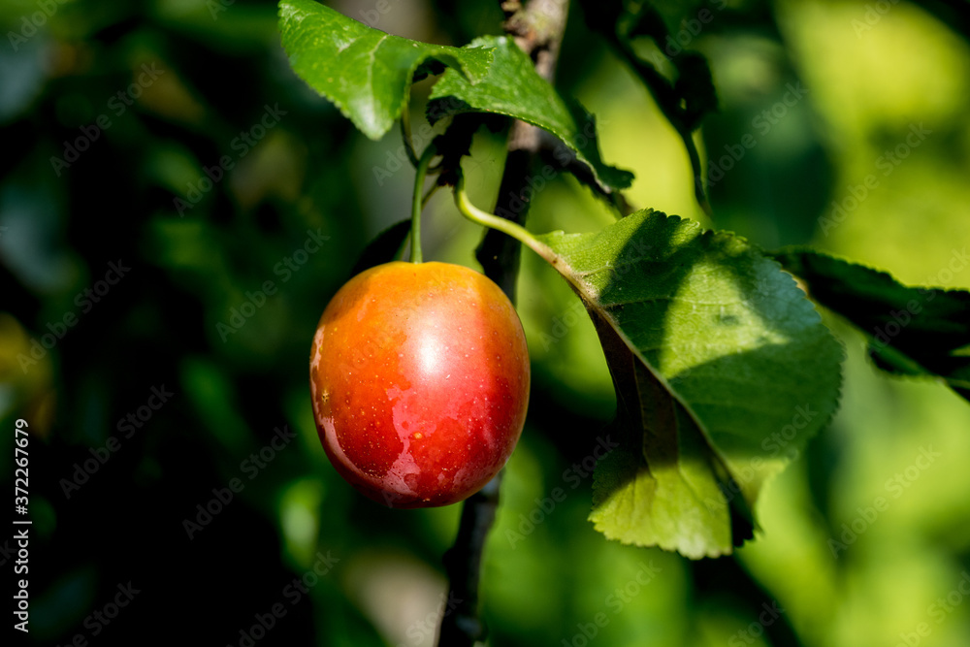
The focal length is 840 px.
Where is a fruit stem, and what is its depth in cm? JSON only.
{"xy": [419, 201], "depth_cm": 13.0}
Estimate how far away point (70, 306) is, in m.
0.191
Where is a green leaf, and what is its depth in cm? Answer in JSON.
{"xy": [696, 376], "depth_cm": 11.0}
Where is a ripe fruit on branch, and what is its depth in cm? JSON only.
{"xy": [419, 382], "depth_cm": 11.6}
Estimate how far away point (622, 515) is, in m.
0.115
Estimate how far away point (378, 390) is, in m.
0.117
